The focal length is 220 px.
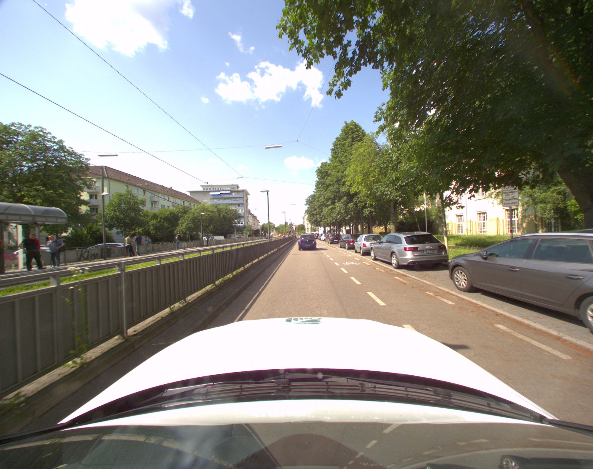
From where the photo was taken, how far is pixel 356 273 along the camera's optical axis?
27.2ft

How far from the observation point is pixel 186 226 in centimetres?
4218

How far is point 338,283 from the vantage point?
22.2 ft

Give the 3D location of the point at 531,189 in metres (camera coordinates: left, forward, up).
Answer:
(-8.30, 7.98, 1.56)

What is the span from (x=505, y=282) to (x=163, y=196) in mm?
74228

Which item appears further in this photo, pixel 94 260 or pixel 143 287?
pixel 94 260

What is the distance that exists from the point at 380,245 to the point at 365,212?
45.8 feet

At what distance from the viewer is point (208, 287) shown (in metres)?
5.32

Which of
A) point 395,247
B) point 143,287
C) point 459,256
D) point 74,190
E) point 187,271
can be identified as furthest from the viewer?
point 74,190

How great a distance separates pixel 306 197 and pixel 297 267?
54683 millimetres

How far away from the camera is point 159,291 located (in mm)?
3482

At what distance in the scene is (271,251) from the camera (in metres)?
16.0

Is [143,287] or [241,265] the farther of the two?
[241,265]

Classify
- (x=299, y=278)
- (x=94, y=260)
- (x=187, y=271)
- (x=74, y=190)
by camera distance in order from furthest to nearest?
(x=74, y=190) → (x=94, y=260) → (x=299, y=278) → (x=187, y=271)

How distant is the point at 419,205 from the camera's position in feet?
128

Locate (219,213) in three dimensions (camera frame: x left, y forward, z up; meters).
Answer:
(24.18, 66.46, 5.85)

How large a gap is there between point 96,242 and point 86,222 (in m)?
6.14

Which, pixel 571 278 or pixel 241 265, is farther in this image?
pixel 241 265

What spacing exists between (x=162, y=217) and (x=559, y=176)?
2007 inches

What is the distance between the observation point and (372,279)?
23.8 ft

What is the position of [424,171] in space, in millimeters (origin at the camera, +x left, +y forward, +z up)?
(-3789, 6770, 1851)

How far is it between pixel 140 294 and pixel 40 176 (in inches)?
1129

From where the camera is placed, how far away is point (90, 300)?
7.59ft
